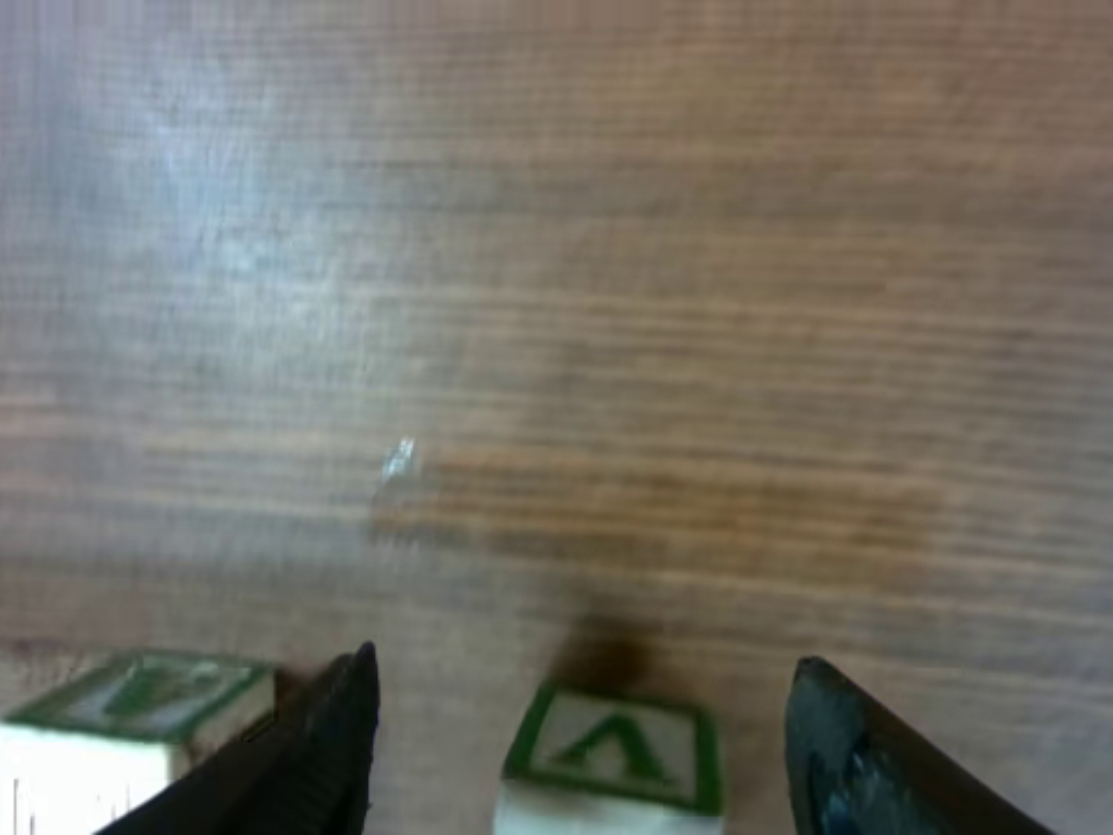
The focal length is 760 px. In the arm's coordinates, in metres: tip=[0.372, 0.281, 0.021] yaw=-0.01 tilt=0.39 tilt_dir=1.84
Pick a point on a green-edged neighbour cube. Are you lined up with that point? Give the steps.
Green-edged neighbour cube: pixel (613, 768)
Where the gripper would land: (601, 617)
Gap right in the picture ≈ 0.004 m
Gap up in the picture ≈ -0.014 m
Picture right, in the arm's axes = (cos(yaw), sin(yaw)) = (cos(-0.01), sin(-0.01)) = (1.000, -0.010)
Picture up, in the arm's axes = (-sin(yaw), cos(yaw)) = (0.010, 1.000)
Move = gap right * picture right + gap up * picture up = 0.004 * (1.000, -0.010) + (-0.014) * (0.010, 1.000) = (0.004, -0.014) m
Goal = tip + move = (0.372, 0.281) + (0.004, -0.014) = (0.376, 0.267) m
Distance to move = sqrt(0.004^2 + (-0.014)^2) = 0.015 m
Lined up (within 0.02 m)? 0.015 < 0.02, so yes
